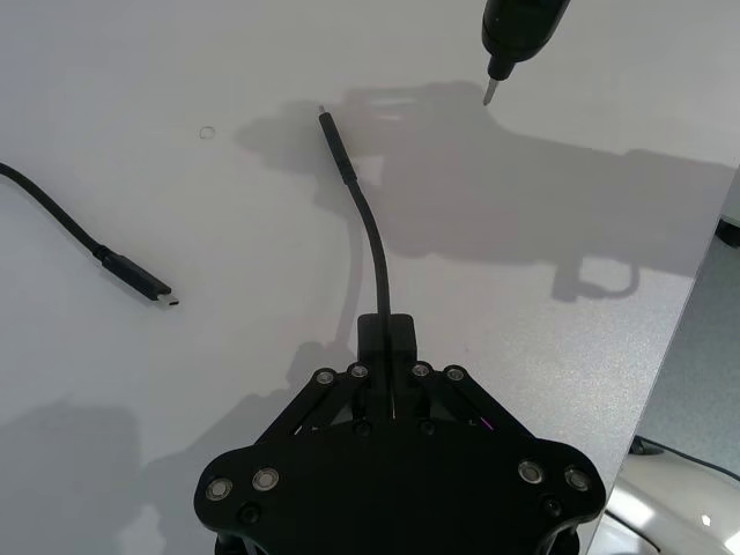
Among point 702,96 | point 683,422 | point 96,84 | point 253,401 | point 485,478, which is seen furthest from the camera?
point 683,422

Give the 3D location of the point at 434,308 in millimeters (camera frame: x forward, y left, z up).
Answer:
(202, -29, -13)

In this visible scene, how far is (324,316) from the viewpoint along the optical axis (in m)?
0.195

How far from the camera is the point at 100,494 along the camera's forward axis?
163 millimetres

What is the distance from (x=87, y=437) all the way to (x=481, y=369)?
158 mm

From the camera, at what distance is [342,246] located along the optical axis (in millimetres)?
207

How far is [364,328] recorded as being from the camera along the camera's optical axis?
168mm

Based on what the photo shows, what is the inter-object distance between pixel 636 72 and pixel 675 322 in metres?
0.145

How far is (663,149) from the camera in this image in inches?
9.44

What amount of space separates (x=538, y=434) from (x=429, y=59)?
198 millimetres

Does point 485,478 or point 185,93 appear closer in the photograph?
point 485,478

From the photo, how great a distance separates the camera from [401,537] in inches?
3.51

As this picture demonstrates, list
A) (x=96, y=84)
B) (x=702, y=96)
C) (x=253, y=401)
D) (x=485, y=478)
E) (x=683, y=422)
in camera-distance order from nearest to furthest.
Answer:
(x=485, y=478)
(x=253, y=401)
(x=96, y=84)
(x=702, y=96)
(x=683, y=422)

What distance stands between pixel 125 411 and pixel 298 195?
0.379 ft

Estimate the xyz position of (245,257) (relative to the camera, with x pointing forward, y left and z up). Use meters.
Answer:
(0.199, 0.054, 0.010)

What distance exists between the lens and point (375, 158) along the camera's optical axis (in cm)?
22.4

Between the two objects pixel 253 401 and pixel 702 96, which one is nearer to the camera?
pixel 253 401

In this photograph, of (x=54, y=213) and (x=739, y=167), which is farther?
(x=739, y=167)

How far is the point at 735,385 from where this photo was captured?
4.174ft

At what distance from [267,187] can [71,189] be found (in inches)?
3.35

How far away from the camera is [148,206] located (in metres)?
0.201

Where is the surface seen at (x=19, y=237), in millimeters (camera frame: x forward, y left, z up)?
(191, 148, 18)
